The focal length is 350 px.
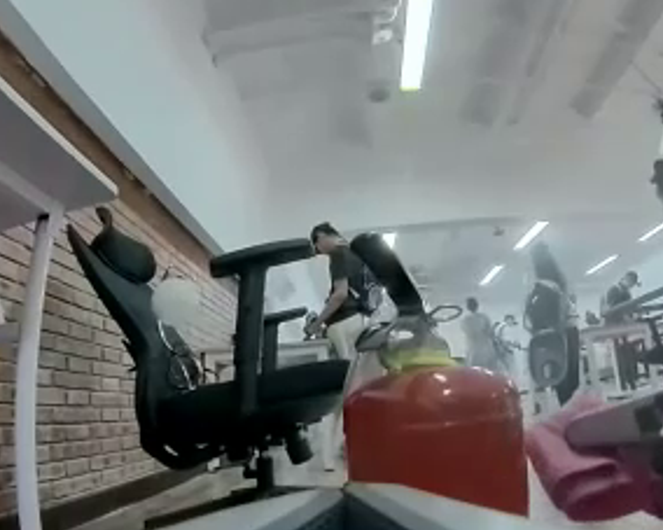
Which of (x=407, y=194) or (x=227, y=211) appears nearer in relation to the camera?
(x=227, y=211)

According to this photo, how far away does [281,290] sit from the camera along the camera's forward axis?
3553 millimetres

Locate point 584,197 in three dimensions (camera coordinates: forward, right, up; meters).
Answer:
(3.821, 3.110, 0.917)

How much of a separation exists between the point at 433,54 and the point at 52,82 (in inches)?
118.68

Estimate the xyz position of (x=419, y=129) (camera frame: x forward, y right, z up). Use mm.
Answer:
(3733, 940, 1494)

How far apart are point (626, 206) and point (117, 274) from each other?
5314mm

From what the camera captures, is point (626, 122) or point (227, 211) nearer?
point (227, 211)

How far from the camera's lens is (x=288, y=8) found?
2.40 m

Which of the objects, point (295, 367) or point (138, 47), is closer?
point (295, 367)

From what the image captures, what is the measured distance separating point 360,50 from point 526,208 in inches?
101.20

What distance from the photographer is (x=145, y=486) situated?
3.999ft

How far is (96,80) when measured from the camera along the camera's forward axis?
1.14 meters

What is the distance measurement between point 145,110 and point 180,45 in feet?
2.37

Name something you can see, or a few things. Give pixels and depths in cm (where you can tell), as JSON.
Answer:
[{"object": "cloth", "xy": [584, 461], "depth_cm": 19.3}, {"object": "black office chair", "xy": [215, 379]}]

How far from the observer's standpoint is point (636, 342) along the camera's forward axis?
255.0 cm

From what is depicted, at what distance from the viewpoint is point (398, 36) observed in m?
2.48

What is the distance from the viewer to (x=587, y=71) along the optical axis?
3043 mm

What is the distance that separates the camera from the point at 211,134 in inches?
90.33
